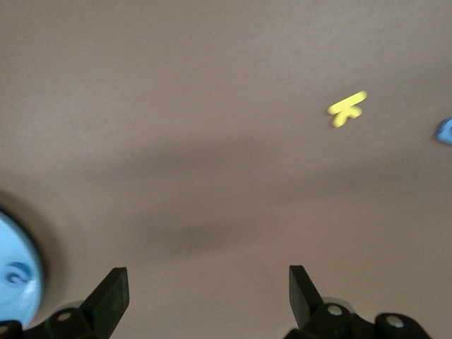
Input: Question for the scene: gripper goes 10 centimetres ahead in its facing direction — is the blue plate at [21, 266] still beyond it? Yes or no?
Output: Yes.
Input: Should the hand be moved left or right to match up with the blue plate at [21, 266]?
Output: Left.
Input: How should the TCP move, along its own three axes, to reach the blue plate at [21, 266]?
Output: Left 23.8 centimetres, down 7.6 centimetres and forward 16.0 centimetres.
